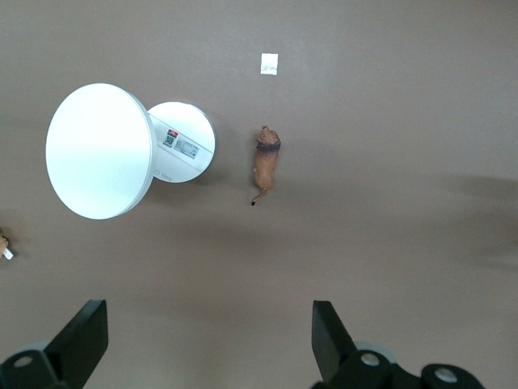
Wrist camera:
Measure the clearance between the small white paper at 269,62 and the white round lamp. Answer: 0.104 metres
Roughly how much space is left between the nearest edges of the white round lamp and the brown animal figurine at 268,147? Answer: 0.058 metres
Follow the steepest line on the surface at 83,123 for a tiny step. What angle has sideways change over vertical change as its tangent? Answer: 74°
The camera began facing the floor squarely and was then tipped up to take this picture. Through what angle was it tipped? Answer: 14°
